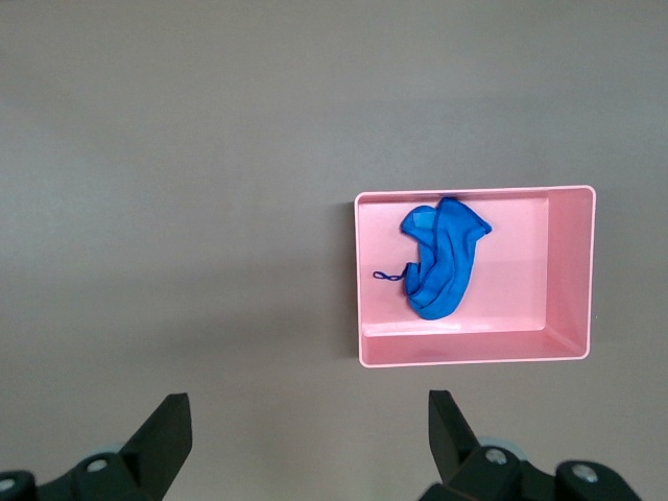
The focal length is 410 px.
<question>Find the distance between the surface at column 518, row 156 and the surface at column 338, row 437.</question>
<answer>21 inches.</answer>
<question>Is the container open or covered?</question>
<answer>The container is open, with nothing covering its top.</answer>
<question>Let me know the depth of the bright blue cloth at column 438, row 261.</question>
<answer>24 inches.</answer>
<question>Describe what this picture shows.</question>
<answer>A crumpled blue fabric item with a small cord loop lies in a pink rectangular bin on a plain grey surface, with black gripper parts at the bottom edge.</answer>
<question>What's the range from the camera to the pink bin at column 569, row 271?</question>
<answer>23 inches.</answer>
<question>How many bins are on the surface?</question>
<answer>There is one bin on the surface.</answer>
